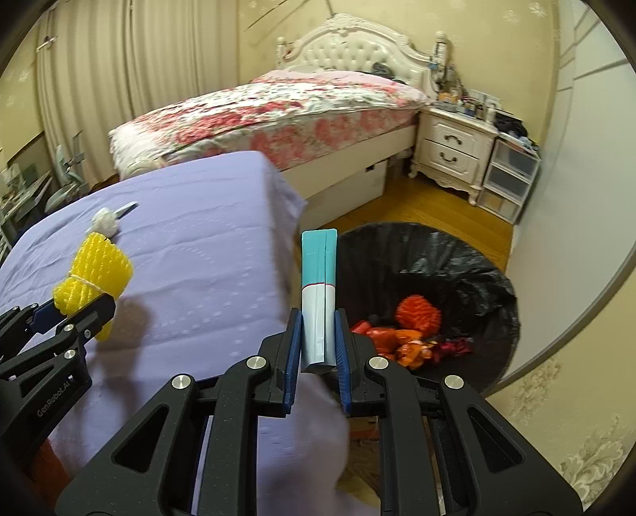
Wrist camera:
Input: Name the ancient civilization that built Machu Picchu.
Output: Machu Picchu was built by the Inca in the 15th century.
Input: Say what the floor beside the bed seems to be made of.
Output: Wood or wood-look laminate.
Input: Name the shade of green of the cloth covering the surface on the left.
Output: It isn't green; the cloth is lavender.
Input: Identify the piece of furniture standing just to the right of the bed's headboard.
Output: It is a cream-coloured nightstand with drawers.
